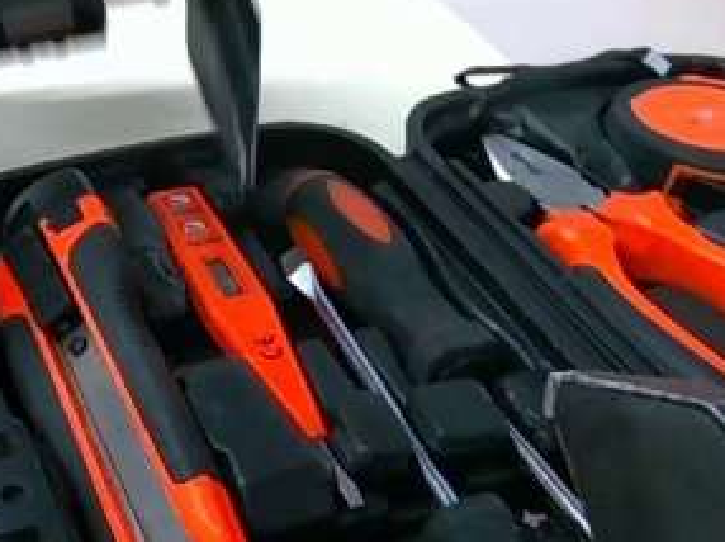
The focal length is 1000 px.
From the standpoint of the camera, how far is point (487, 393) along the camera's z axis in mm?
236

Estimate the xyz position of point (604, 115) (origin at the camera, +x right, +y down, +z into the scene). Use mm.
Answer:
(76, -49, 348)

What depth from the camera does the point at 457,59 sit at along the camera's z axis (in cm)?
44.7

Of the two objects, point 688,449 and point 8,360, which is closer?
point 688,449

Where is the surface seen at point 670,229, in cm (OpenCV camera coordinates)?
(8.0, -1.0, 28.4)

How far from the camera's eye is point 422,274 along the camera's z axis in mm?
265

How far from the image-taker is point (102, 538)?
0.194m

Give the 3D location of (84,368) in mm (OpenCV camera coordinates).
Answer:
(-64, 22, 225)

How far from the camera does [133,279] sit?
0.248m

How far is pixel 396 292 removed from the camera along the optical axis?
258mm

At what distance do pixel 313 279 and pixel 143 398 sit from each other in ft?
0.215

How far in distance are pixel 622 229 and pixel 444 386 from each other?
0.082 m

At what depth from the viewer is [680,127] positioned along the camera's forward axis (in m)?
0.328

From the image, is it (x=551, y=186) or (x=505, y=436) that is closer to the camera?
(x=505, y=436)

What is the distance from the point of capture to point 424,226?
0.937 ft

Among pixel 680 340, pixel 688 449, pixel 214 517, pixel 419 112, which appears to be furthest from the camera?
pixel 419 112

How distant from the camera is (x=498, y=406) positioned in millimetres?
237

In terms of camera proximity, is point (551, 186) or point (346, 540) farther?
point (551, 186)

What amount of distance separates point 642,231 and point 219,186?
0.115 meters

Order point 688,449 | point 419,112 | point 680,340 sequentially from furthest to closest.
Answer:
point 419,112
point 680,340
point 688,449

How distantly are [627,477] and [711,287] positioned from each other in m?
0.198

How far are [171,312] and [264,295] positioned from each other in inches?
0.95

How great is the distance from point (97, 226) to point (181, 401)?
0.061m
